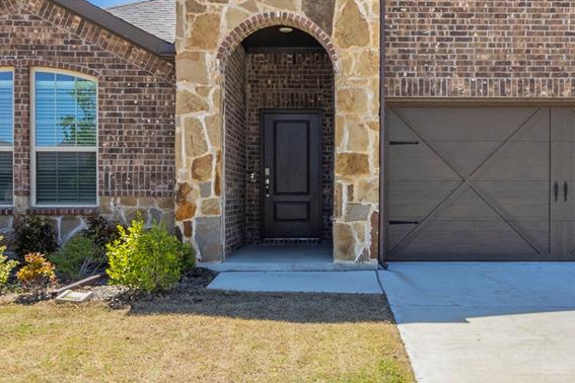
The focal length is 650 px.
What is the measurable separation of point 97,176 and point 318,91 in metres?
4.08

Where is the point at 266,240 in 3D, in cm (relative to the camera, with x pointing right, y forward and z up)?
(-37, 1187, -87)

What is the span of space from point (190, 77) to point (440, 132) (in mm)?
3891

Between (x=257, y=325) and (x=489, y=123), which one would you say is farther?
(x=489, y=123)

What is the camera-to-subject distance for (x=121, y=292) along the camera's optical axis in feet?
26.0

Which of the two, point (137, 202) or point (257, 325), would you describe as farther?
point (137, 202)

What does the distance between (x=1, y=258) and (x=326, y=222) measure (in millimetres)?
5568

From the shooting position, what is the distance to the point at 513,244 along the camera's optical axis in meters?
9.91

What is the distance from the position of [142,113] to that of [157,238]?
2779mm

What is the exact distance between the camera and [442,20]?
31.2 feet

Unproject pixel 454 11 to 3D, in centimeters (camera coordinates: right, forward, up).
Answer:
(255, 950, 274)

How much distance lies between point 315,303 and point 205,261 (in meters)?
2.45

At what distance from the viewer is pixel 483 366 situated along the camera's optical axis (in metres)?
5.30

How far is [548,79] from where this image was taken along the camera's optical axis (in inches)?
373

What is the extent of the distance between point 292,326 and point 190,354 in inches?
45.5

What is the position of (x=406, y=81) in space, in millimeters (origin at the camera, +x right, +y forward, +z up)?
(1791, 9537, 1657)

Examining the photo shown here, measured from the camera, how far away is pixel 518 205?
986 centimetres

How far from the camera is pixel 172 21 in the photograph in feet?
47.4

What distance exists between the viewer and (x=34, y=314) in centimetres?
705

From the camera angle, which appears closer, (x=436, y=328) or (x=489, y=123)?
(x=436, y=328)

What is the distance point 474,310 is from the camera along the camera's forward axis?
7.02 meters
